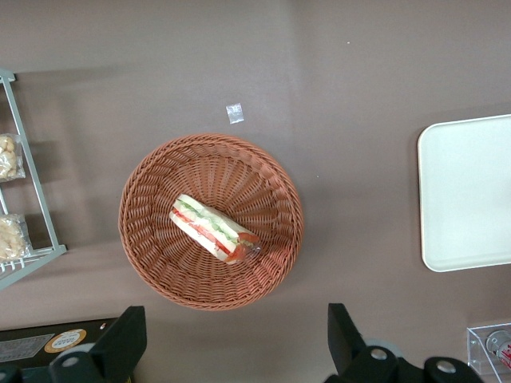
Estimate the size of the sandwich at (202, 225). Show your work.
True size ≈ 14.9 cm
Edges: (172, 206), (249, 254)
Size in the image = √((249 − 172)² + (254 − 206)²) = 91 px
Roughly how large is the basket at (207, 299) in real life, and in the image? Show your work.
True size ≈ 29.6 cm
Edges: (118, 222), (303, 222)
Size in the image = 303 − 118 = 185 px
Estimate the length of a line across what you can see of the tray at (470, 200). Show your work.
True size ≈ 26.6 cm
Edges: (464, 120), (464, 269)
Size in the image = 269 − 120 = 149 px
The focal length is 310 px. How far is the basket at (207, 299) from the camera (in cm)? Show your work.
Depth = focal length × true size ÷ size in the image = 310 × 29.6 ÷ 185 = 49.6 cm
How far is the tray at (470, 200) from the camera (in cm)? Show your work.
Depth = focal length × true size ÷ size in the image = 310 × 26.6 ÷ 149 = 55.3 cm
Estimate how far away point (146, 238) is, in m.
0.532
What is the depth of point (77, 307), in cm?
58.3
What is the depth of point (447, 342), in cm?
58.9
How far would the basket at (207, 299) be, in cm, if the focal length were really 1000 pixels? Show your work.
Depth = focal length × true size ÷ size in the image = 1000 × 29.6 ÷ 185 = 160.0 cm
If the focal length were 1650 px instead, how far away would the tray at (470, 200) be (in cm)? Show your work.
Depth = focal length × true size ÷ size in the image = 1650 × 26.6 ÷ 149 = 294.6 cm
